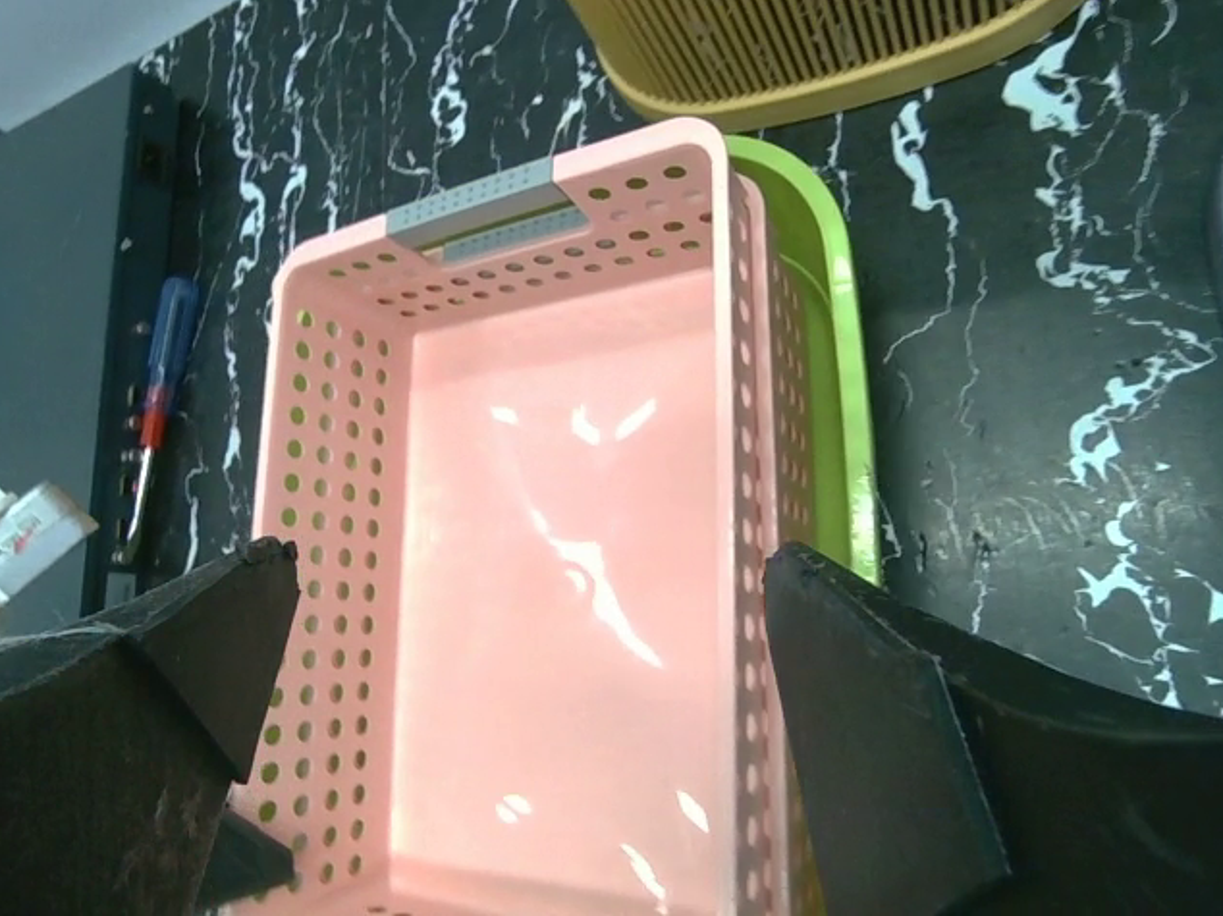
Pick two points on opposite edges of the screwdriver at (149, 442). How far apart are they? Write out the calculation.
Physical span ≈ 19.9 cm
Opposite edges: (124, 564), (184, 279)
Span in pixels = √((184 - 124)² + (564 - 279)²) = 291 px
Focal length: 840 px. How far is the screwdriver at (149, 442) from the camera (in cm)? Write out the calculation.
Distance from the camera = focal length × physical span / span in pixels = 840 × 19.9 / 291 = 57.4 cm
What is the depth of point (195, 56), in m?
0.65
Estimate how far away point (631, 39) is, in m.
0.38
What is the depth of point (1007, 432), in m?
0.33
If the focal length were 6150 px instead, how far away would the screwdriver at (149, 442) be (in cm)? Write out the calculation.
Distance from the camera = focal length × physical span / span in pixels = 6150 × 19.9 / 291 = 420.6 cm
